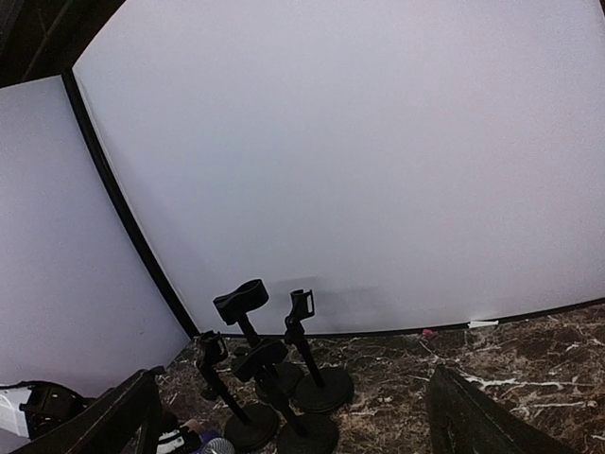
<question>What depth does the camera see the spot at pixel [439, 343] at?</question>
<answer>56.2 cm</answer>
<question>Guess how far the spot at pixel [394, 409] is from the lens.</question>
<answer>47.0 cm</answer>
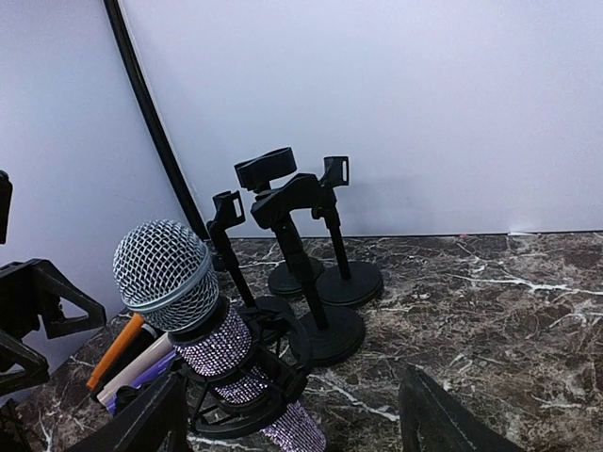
<question>What depth does the camera see the spot at pixel [482, 223] at?</question>
<answer>54.3 cm</answer>
<question>Guess how far the spot at pixel [506, 158] is from the lens.</question>
<answer>46.5 cm</answer>
